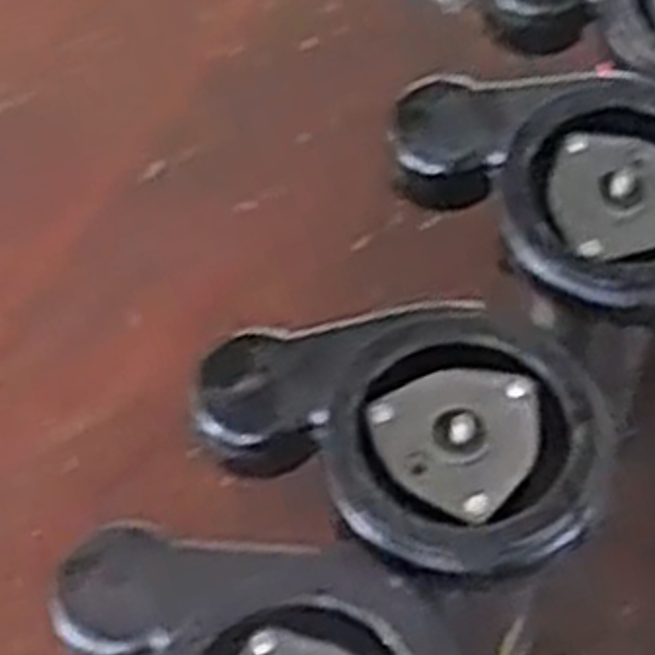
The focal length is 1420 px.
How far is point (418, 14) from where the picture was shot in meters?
0.930

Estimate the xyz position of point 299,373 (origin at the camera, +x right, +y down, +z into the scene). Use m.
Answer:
(-0.011, 0.019, 0.585)

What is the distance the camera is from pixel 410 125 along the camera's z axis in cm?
65.6

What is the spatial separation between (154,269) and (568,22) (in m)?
0.289

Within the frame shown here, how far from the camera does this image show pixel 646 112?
645 millimetres

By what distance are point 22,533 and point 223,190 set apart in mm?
246

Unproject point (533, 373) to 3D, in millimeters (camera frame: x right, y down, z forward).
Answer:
(84, 19, 576)

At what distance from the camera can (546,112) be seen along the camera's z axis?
652 millimetres

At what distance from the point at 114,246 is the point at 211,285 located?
0.065 metres

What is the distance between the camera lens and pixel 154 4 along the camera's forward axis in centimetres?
95.0

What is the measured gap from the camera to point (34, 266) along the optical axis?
85.2cm

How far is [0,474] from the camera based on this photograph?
779 mm

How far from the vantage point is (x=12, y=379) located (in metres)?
0.813

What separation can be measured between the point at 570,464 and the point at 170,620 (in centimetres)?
16.5

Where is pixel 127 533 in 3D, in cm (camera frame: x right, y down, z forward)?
(-7.7, 8.0, 55.6)

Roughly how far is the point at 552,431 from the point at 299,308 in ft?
0.973

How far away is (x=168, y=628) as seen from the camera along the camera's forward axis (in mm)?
535

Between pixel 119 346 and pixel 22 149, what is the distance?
0.157 m
